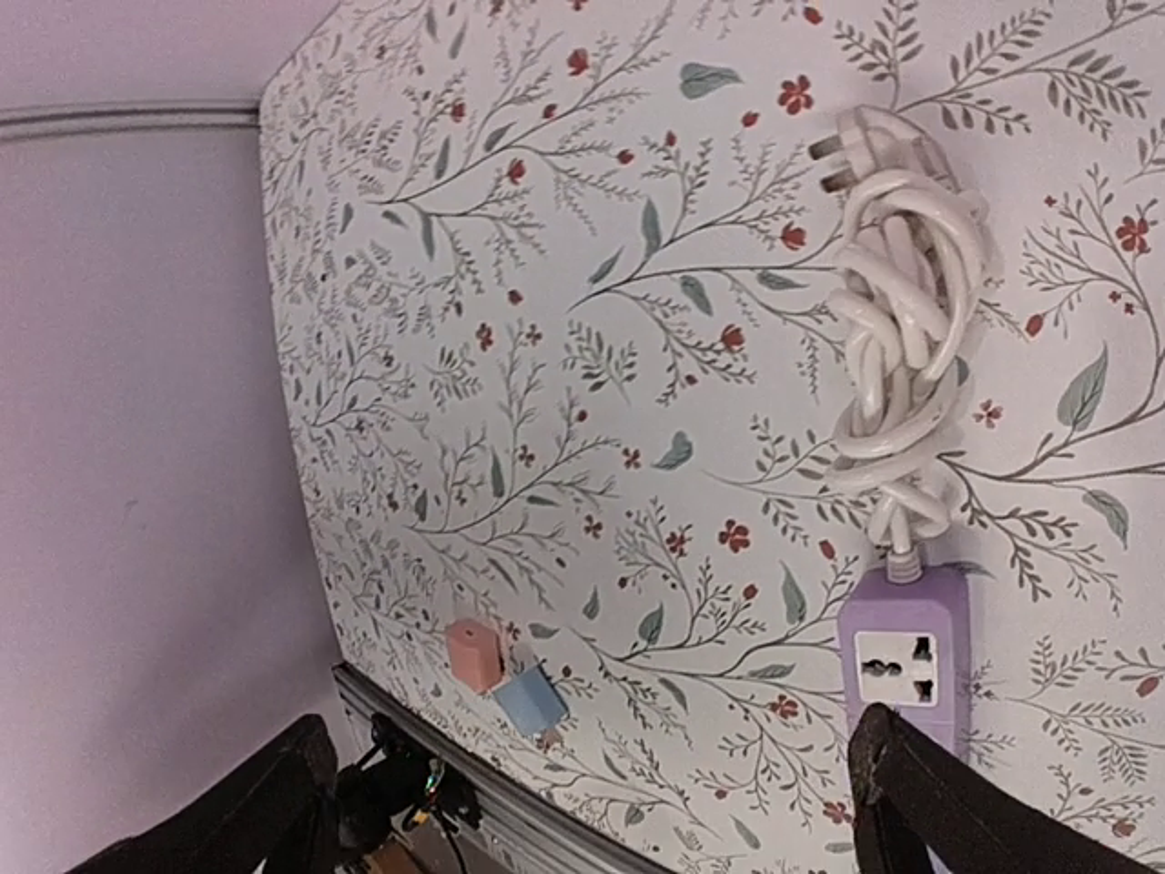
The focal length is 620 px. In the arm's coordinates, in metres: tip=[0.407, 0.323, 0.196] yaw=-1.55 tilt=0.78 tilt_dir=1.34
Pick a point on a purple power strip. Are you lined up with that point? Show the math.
Purple power strip: pixel (903, 636)
Spot straight below the gripper: (886, 498)
Gap right in the image ≈ 0.015 m
Gap up in the image ≈ -0.056 m
Image right, in the arm's axes = (cos(yaw), sin(yaw)) = (cos(-1.55), sin(-1.55)) = (0.021, -1.000)
Image up, in the arm's axes = (-sin(yaw), cos(yaw)) = (1.000, 0.021)
Move = gap right * image right + gap up * image up = 0.015 * (0.021, -1.000) + (-0.056) * (1.000, 0.021) = (-0.056, -0.016) m
New position = tip + move = (0.407, 0.323) + (-0.056, -0.016) = (0.351, 0.307) m
Distance to move = sqrt((-0.056)^2 + (-0.016)^2) = 0.058 m
Lined up (within 0.02 m)? 0.058 >= 0.02, so no
